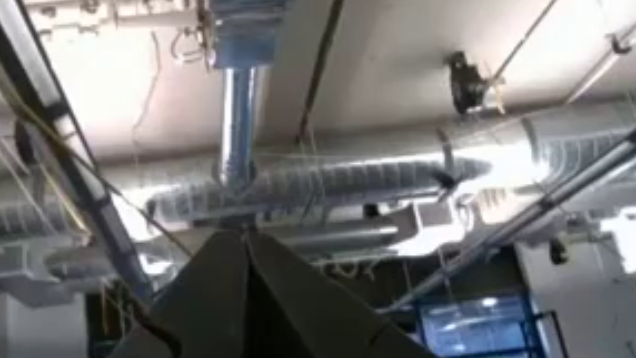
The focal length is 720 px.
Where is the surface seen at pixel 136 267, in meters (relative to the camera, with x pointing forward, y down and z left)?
(4.479, 0.562, 1.143)

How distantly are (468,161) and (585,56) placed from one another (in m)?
0.895

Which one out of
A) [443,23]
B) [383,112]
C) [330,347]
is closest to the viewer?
[330,347]

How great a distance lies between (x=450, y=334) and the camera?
19.200 ft

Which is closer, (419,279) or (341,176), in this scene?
(341,176)

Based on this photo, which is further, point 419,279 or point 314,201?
point 419,279

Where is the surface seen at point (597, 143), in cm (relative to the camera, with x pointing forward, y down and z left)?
(477.1, -22.6, -164.9)

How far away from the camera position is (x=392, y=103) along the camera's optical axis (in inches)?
177.83

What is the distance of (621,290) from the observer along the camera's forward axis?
235.30 inches

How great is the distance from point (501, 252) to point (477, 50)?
2.445 meters

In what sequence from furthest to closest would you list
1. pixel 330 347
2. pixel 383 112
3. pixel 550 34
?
pixel 383 112 > pixel 550 34 > pixel 330 347

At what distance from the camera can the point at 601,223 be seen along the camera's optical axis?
5.985 metres

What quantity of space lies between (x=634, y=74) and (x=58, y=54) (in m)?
3.354

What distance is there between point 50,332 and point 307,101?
116.20 inches

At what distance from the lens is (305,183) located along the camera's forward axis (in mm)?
4687

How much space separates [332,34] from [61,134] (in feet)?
5.239

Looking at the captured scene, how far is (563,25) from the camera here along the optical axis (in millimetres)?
4041

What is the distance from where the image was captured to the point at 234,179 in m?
4.537

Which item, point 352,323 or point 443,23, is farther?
point 443,23

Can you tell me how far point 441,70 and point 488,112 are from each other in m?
0.704

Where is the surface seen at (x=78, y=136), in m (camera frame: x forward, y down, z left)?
(2.778, -0.166, 0.952)

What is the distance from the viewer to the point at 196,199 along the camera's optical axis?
4.652m

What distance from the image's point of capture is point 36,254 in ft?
16.973
